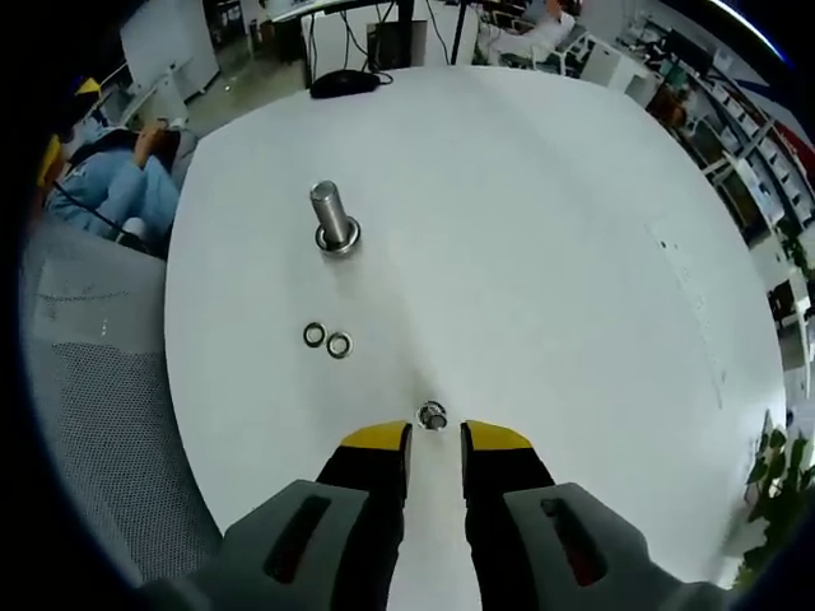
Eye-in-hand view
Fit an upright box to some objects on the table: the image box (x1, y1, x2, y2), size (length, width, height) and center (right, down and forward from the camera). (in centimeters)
1. silver metal bolt: [309, 181, 360, 256], [3.5, 2.7, 6.7], [-5.6, -5.9, 18.7] cm

